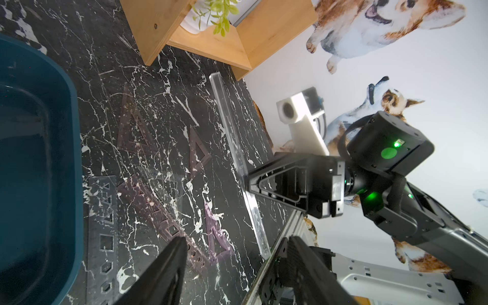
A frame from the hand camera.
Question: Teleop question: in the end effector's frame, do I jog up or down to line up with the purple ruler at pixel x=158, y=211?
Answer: down

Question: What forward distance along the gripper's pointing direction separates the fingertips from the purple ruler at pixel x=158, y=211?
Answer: 14.5cm

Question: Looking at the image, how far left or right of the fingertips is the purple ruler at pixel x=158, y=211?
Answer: left by 13.2cm

